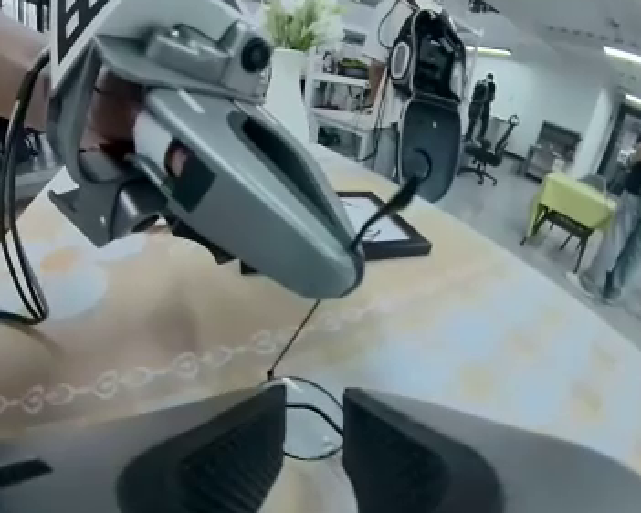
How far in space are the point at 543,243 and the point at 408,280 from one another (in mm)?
2959

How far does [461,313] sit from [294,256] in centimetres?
18.2

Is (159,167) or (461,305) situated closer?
(159,167)

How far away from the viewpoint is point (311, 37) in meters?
0.35

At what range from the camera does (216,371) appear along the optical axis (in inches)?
6.18

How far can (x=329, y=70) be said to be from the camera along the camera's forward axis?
7.151 ft

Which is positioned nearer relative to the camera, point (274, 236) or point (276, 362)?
point (274, 236)

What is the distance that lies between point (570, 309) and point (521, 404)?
167 mm

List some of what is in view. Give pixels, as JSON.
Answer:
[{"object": "glasses", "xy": [307, 422]}]

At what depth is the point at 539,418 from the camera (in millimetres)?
139

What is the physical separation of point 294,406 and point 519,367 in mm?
169

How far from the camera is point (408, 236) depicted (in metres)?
0.30

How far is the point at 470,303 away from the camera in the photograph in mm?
232

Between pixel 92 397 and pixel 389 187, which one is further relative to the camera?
pixel 389 187

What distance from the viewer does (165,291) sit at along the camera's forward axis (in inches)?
8.15

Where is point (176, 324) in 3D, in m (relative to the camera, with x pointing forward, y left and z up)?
(0.182, 0.104, -0.049)

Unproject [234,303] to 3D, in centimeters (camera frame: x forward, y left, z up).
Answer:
(20.6, 6.6, -3.7)

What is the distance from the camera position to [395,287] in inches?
9.55
